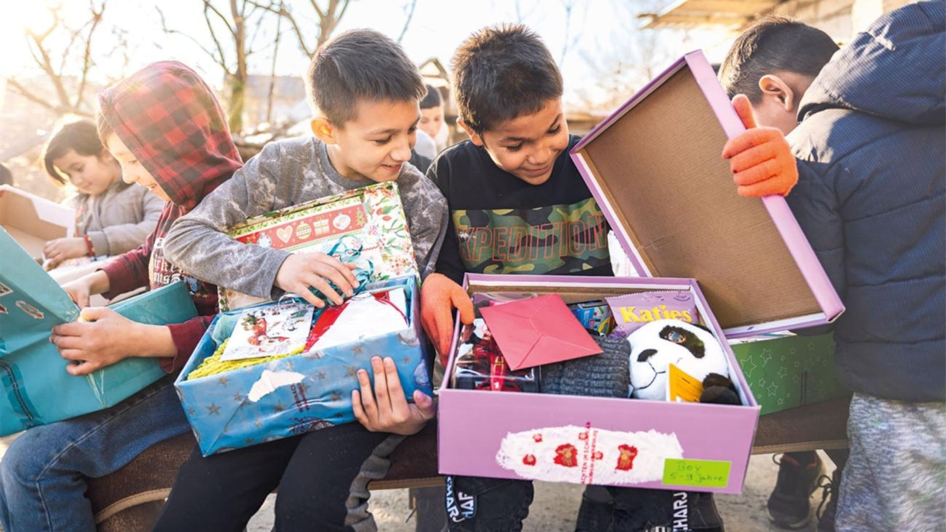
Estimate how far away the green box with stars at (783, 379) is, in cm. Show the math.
Edges: (738, 363), (834, 342)
True size ~ 21.4 cm
Size in pixels = sqrt((834 - 738)**2 + (363 - 342)**2) = 98 px
Focal length ~ 600 px
Depth = focal length * true size / size in pixels = 600 * 21.4 / 98 = 131.0 cm
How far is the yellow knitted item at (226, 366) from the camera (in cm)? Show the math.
Edges: (188, 375), (305, 347)
True size ~ 21.2 cm
Size in pixels = sqrt((305 - 188)**2 + (375 - 347)**2) = 120 px
Depth = focal length * true size / size in pixels = 600 * 21.2 / 120 = 106.0 cm
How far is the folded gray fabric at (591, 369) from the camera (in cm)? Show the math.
Edges: (538, 368), (630, 368)
True size ~ 15.4 cm
Size in pixels = 630 - 538 = 92 px
Depth = focal length * true size / size in pixels = 600 * 15.4 / 92 = 100.4 cm
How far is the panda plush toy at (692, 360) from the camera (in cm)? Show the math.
Edges: (628, 362), (728, 362)
True size ~ 17.2 cm
Size in pixels = 728 - 628 = 100 px
Depth = focal length * true size / size in pixels = 600 * 17.2 / 100 = 103.2 cm
